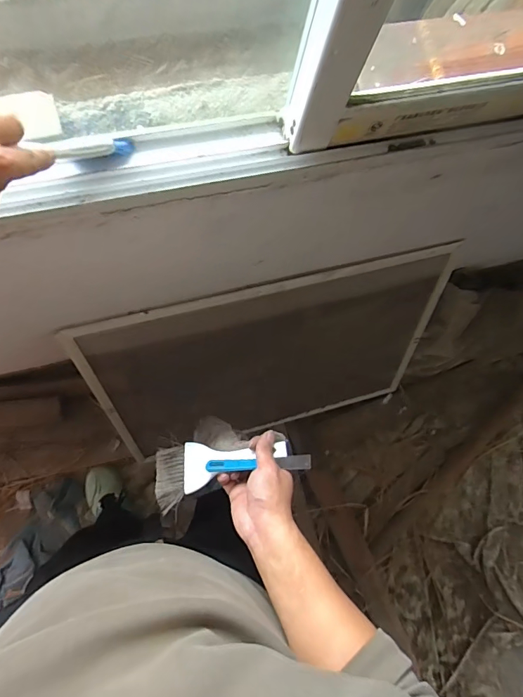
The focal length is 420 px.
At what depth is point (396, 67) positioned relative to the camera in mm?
487

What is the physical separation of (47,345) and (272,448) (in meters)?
0.807

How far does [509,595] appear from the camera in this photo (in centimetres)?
135.1

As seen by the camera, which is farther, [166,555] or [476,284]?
[476,284]

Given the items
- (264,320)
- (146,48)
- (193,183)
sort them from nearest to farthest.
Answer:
(193,183) < (264,320) < (146,48)

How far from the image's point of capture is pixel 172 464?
581 millimetres

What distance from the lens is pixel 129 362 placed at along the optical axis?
1.152 m

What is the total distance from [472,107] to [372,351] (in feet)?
2.883

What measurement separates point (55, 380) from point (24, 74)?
1.123m

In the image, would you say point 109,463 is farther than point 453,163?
Yes

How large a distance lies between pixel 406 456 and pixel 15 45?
6.277 feet

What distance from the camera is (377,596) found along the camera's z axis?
1.237m

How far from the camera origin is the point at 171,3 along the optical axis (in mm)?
1451

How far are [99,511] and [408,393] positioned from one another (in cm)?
104.3

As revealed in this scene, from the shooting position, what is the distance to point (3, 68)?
145.0cm

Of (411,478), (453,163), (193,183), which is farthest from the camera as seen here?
(411,478)

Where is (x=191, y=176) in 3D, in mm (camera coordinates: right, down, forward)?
(-71, -175, 425)

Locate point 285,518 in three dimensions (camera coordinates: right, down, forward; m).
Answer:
(0.028, 0.197, 0.487)

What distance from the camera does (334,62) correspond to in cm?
32.5

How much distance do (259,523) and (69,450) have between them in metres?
0.970

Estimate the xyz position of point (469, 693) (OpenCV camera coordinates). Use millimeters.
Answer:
(654, 1084, 1317)

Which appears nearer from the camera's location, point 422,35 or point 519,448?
point 422,35

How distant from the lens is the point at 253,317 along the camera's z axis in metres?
1.233
